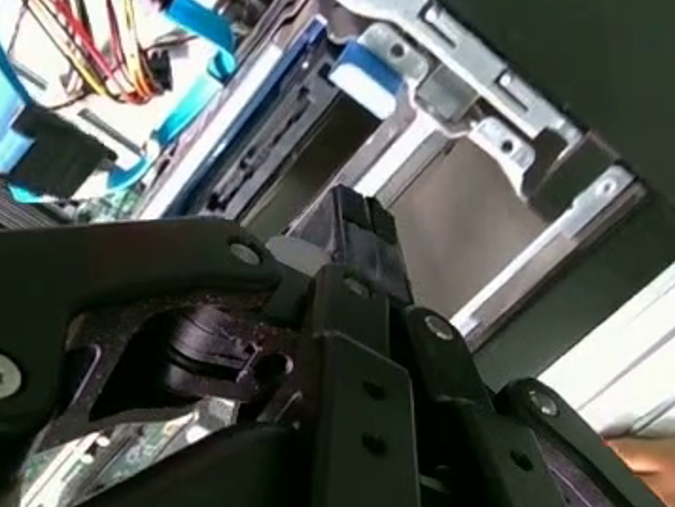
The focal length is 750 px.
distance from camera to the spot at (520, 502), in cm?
around 8.7 centimeters
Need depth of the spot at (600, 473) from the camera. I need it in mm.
around 111 millimeters
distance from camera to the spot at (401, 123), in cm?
around 18.7 centimeters
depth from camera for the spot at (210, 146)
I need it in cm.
around 19.3 centimeters
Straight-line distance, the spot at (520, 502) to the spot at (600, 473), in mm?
around 30 millimeters
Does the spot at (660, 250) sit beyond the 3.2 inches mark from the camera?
yes
